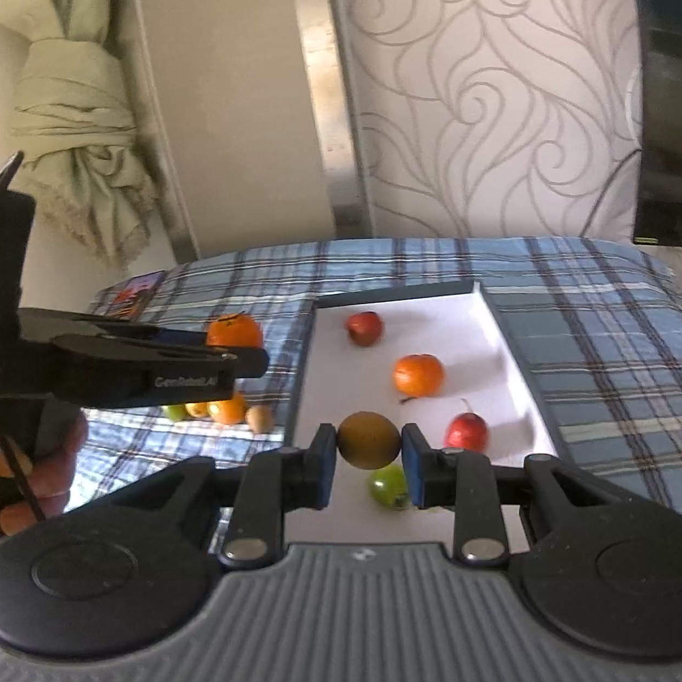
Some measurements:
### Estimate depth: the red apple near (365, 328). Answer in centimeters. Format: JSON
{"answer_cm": 38.3}

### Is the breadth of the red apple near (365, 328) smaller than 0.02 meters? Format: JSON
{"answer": false}

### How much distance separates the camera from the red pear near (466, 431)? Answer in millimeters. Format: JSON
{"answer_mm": 254}

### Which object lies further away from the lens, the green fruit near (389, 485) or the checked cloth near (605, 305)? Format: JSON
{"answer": "checked cloth"}

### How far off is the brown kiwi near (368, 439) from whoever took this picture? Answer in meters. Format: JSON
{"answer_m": 0.134}

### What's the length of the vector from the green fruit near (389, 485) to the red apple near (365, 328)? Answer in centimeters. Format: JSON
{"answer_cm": 18.0}

